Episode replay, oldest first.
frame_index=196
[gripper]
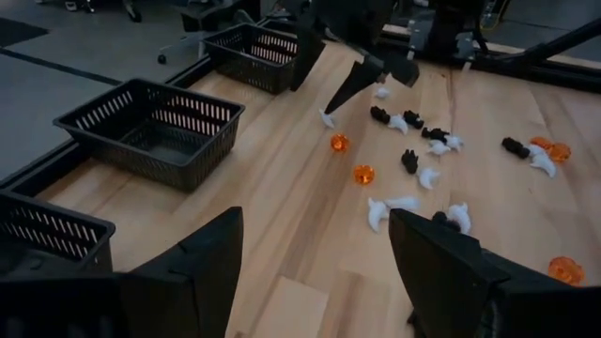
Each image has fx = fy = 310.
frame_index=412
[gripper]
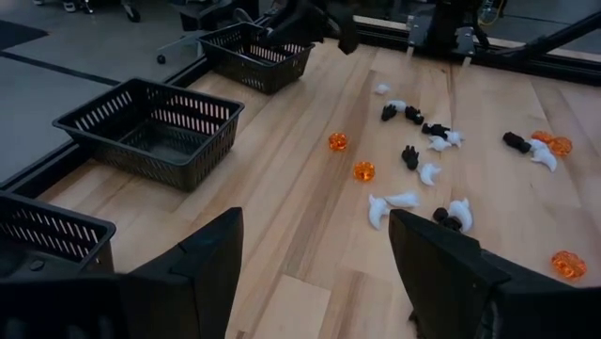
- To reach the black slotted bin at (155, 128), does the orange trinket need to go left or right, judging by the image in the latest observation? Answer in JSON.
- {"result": "left"}
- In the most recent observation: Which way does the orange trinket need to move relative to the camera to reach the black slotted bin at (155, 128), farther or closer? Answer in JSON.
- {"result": "farther"}
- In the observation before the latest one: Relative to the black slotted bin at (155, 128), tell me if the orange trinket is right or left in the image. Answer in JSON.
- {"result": "right"}
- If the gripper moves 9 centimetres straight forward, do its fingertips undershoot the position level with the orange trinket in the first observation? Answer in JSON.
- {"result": true}
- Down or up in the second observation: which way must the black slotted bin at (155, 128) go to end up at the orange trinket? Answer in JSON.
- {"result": "down"}
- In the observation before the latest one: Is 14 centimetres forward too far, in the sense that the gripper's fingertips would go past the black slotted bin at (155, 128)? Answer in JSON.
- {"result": false}
